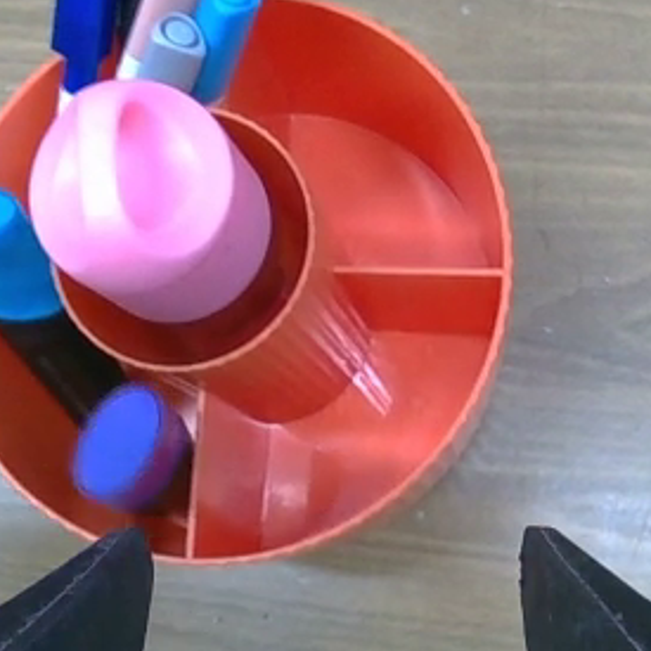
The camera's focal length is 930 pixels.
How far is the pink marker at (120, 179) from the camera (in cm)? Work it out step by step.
Physical size ≈ 4.8 cm
Edge pixels: (47, 131), (256, 270)
Size in pixels = sqrt((256 - 47)^2 + (270 - 131)^2) = 251 px
Depth = focal length * physical size / size in pixels = 930 * 4.8 / 251 = 17.8 cm
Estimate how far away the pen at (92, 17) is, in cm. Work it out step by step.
Physical size ≈ 1.4 cm
Edge pixels: (55, 12), (114, 21)
Size in pixels = sqrt((114 - 55)^2 + (21 - 12)^2) = 60 px
Depth = focal length * physical size / size in pixels = 930 * 1.4 / 60 = 21.7 cm
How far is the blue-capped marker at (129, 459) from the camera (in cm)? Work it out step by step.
Physical size ≈ 3.1 cm
Edge pixels: (110, 506), (156, 394)
Size in pixels = sqrt((156 - 110)^2 + (506 - 394)^2) = 121 px
Depth = focal length * physical size / size in pixels = 930 * 3.1 / 121 = 23.8 cm
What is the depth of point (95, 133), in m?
0.169
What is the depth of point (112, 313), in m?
0.213
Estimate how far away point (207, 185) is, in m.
0.175
